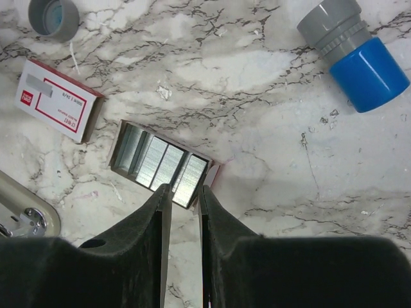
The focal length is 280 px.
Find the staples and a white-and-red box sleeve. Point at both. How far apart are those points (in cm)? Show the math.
Staples: pixel (162, 164), depth: about 20.3 cm
White-and-red box sleeve: pixel (59, 99), depth: about 21.0 cm
Offset in the image plane: about 9.3 cm
Depth offset = 21.0 - 20.3 = 0.7 cm
Total distance = sqrt(offset in the image plane^2 + depth offset^2) = sqrt(9.3^2 + 0.7^2) = 9.3 cm
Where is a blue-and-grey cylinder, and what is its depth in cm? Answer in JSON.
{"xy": [353, 52], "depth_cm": 13.9}
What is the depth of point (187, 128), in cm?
19.7
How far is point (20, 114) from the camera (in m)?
0.236
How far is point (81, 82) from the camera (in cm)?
21.5
